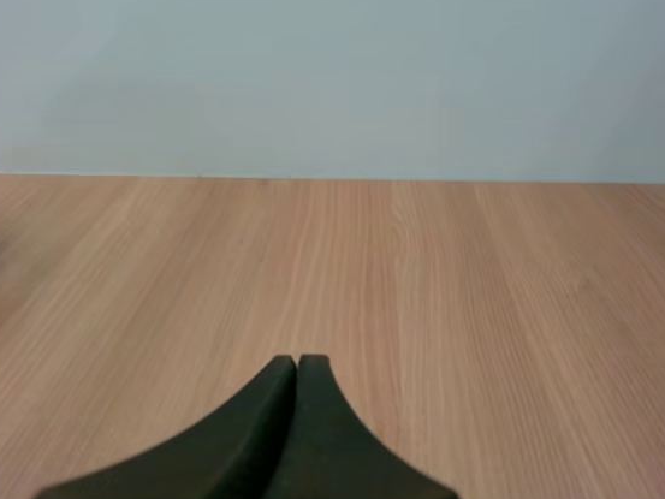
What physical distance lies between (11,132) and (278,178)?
10.86 inches

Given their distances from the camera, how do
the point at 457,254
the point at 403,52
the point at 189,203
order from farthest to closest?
the point at 189,203
the point at 403,52
the point at 457,254

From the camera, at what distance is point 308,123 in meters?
0.456

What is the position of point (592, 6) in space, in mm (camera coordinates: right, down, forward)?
(218, -204, 377)

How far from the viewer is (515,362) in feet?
0.925

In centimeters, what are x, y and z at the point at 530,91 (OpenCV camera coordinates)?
(18.4, -14.6, 42.2)

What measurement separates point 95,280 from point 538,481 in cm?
32.6

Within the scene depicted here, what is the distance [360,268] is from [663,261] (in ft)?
0.795

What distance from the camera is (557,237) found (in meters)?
0.391

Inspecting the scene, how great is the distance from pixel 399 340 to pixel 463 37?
0.895 ft

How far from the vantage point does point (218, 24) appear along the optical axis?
40.9cm

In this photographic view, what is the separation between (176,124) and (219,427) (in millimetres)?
442

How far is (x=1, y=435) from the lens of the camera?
9.98 inches

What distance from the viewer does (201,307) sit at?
0.333 metres

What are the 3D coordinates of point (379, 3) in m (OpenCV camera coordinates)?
(0.040, -0.208, 0.389)

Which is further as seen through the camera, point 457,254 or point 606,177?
point 606,177

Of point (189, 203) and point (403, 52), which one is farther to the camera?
point (189, 203)

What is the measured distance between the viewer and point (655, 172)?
1.506ft

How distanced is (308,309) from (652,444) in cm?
21.4

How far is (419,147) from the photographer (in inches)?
18.23

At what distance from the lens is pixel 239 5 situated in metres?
0.398

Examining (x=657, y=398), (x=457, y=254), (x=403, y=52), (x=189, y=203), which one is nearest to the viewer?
(x=657, y=398)

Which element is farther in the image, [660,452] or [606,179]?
[606,179]
